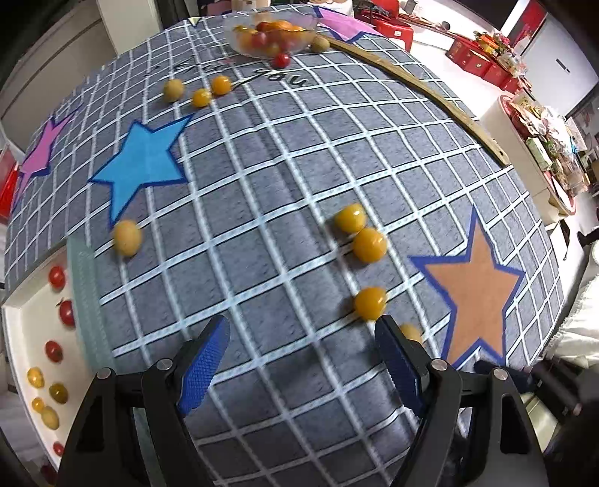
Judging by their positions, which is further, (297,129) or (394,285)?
(297,129)

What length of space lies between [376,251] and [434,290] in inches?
2.46

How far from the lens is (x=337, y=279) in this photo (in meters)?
0.15

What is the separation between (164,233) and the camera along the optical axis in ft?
0.49

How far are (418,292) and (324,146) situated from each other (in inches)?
5.42

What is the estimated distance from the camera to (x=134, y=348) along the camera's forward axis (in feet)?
0.42

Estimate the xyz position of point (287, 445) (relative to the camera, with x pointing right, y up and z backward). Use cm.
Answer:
(-1.0, -13.1, -12.0)

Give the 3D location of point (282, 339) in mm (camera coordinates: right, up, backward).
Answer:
(-12, -53, -140)

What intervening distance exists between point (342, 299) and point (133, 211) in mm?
179

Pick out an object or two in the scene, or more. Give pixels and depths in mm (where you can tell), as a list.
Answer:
- yellow fruit (370, 302): 134 mm
- white tray (23, 337)
- grey checked cloth (285, 210): 160 mm

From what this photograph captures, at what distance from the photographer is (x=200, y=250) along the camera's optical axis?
0.490 ft

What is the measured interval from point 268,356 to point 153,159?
190mm

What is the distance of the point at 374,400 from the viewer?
132 millimetres

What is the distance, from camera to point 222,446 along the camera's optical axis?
0.12 metres

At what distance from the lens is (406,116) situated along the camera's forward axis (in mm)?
200

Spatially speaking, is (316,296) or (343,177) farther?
(343,177)

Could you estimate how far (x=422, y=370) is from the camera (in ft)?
0.22

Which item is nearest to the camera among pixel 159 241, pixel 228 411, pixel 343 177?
pixel 228 411
